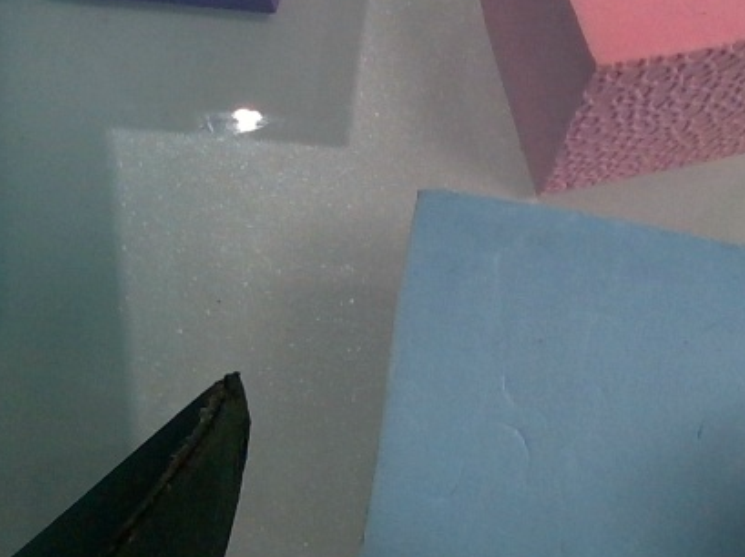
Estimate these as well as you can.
the block @ (578, 425) lateral position vs fingertips: Right 0.3 inches.
